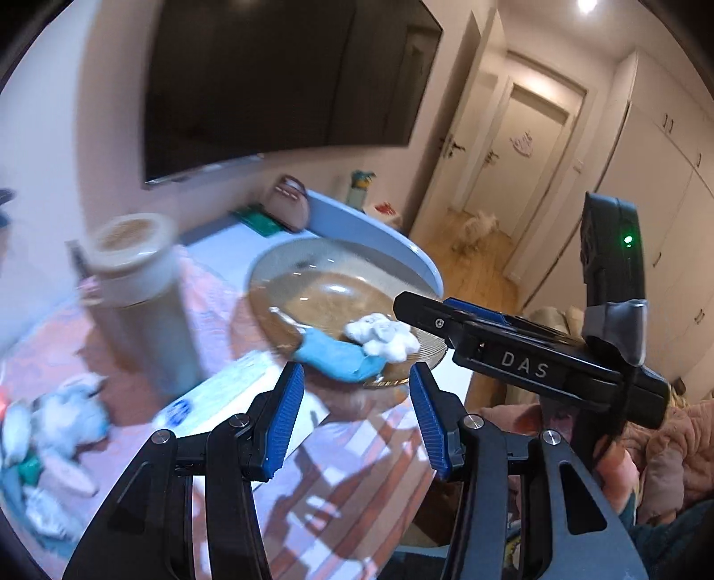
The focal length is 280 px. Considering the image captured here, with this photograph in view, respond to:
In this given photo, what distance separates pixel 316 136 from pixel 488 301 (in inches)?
81.88

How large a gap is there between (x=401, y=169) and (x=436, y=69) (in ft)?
1.937

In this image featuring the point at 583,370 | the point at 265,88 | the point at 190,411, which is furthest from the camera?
the point at 265,88

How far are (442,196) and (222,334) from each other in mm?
1995

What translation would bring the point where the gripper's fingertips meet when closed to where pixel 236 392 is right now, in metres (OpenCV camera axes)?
(-0.103, 0.048, 0.084)

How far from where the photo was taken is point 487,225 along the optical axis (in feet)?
8.486

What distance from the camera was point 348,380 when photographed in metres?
0.229

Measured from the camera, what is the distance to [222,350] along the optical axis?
0.997 feet

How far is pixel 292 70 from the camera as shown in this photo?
34.1 cm

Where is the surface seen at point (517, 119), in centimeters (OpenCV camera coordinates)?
(202.7, -221.0, 241.3)

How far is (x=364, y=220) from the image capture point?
513mm

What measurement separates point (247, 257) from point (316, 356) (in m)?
0.308

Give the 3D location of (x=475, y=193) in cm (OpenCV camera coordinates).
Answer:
(167.6, -144.2, 332.7)

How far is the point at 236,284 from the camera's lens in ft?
1.315

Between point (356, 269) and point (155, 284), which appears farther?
point (356, 269)

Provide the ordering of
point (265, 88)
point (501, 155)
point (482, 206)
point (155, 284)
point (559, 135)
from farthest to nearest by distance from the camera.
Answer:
point (482, 206) → point (501, 155) → point (559, 135) → point (265, 88) → point (155, 284)

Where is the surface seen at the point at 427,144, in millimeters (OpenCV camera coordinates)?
(442, -927, 1428)

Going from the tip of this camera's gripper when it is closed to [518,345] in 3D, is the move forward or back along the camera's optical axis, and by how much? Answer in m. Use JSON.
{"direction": "back", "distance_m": 0.031}

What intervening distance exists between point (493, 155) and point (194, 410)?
12.564 ft

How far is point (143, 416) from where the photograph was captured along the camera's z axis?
0.208 metres

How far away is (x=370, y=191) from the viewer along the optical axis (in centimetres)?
115.0

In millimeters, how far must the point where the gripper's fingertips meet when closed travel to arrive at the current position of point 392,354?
204

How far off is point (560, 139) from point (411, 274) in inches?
136.51

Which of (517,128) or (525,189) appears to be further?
(525,189)

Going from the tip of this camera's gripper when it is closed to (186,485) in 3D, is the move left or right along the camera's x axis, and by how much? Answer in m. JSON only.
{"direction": "left", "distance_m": 0.052}

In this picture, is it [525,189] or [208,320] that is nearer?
[208,320]

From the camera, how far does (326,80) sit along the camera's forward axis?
1.380ft
